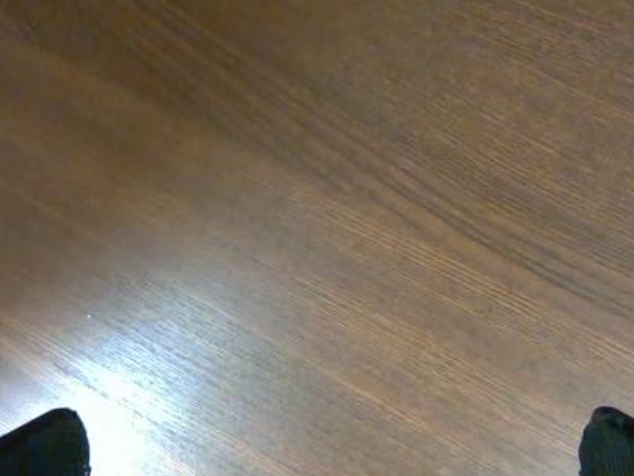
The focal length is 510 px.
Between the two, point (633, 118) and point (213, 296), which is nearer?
point (633, 118)

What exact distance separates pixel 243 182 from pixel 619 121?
204mm

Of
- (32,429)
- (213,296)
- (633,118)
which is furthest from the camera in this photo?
(213,296)

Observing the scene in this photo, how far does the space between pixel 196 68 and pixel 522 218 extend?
207 millimetres

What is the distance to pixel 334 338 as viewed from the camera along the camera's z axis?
0.982 ft

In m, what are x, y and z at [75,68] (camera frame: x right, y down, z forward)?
(-0.156, -0.110, 0.338)

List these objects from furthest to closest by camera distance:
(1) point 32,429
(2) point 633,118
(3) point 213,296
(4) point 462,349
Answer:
(3) point 213,296 > (4) point 462,349 > (2) point 633,118 > (1) point 32,429

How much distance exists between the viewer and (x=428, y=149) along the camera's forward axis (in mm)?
272

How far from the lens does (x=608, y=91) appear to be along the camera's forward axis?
0.24 m

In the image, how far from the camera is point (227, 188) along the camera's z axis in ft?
1.02

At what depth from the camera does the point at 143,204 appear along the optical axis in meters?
0.33

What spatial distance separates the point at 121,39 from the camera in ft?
1.07

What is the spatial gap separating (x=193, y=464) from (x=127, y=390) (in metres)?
0.07

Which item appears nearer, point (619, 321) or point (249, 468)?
point (619, 321)

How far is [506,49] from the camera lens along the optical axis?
25.5 centimetres

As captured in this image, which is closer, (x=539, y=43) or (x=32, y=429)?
(x=32, y=429)

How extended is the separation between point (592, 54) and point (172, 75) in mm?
234

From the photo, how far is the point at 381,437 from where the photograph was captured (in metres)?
0.30

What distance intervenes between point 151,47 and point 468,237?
0.730ft

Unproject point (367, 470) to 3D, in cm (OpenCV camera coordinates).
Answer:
(3.0, 14.1, 30.1)

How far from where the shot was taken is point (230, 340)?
32.1 cm

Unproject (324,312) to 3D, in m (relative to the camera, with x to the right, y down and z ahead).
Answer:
(0.005, 0.044, 0.300)

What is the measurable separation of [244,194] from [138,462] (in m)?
0.21
